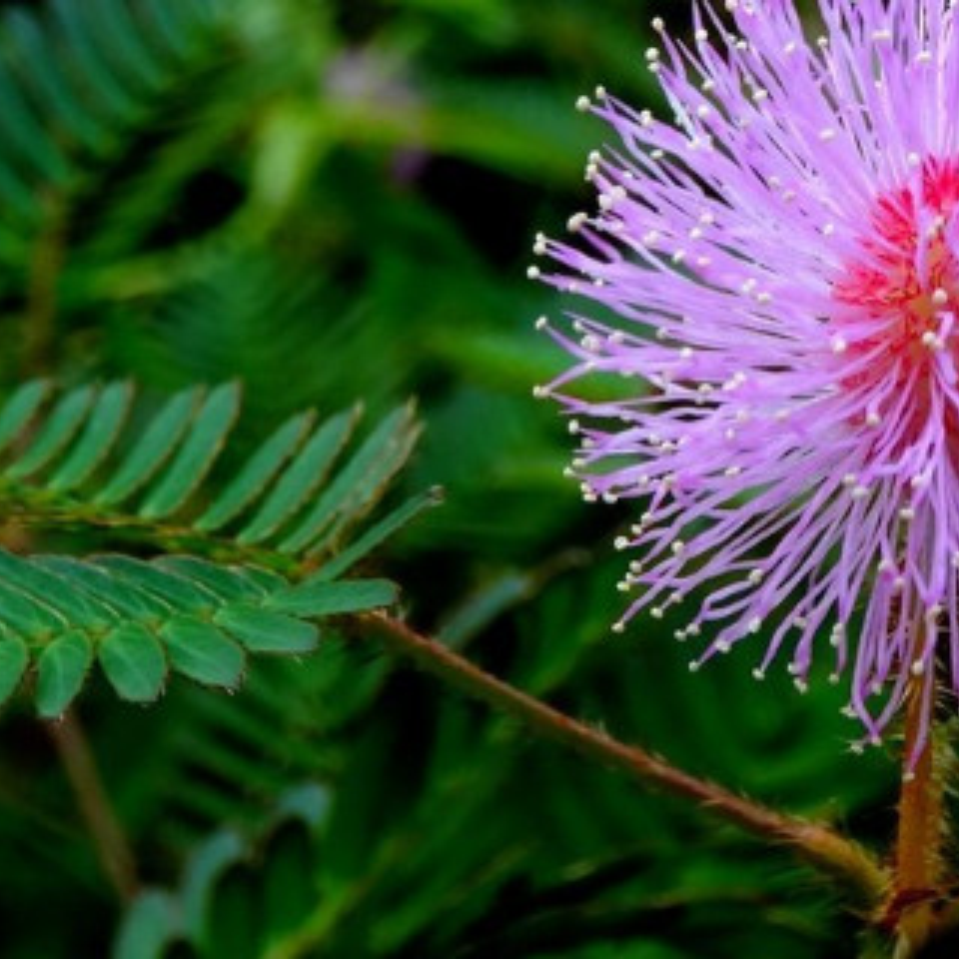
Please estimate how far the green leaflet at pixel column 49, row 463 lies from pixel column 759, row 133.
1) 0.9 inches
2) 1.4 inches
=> 1
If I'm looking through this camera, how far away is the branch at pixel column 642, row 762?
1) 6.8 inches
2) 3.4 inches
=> 2
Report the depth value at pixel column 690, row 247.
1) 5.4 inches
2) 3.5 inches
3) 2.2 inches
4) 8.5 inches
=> 2
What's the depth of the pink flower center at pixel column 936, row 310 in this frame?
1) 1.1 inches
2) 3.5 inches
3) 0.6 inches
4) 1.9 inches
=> 2
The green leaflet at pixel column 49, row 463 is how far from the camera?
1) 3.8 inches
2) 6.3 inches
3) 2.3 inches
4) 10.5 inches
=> 1
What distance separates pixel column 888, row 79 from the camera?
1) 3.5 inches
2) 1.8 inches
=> 1
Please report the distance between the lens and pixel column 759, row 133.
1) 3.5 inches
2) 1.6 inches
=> 1
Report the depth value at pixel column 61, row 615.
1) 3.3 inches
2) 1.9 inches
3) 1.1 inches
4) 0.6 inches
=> 1
